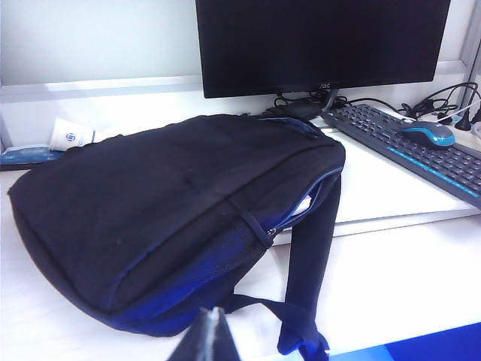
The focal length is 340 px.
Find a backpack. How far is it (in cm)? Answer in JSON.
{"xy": [166, 204], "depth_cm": 39.2}
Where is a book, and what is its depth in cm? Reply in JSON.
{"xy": [302, 205], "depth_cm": 44.9}
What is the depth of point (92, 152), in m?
0.48
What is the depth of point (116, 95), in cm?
76.4
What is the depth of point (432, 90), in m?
0.93
